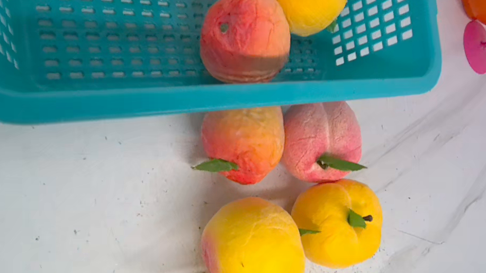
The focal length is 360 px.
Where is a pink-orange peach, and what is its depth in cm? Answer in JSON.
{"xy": [245, 28], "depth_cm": 25.5}
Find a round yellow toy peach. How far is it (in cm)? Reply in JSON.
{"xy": [252, 250], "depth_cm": 24.2}
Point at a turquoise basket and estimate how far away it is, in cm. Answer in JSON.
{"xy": [44, 41], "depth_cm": 25.0}
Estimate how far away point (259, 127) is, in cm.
25.5
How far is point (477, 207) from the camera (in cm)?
50.5
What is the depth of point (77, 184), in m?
0.26
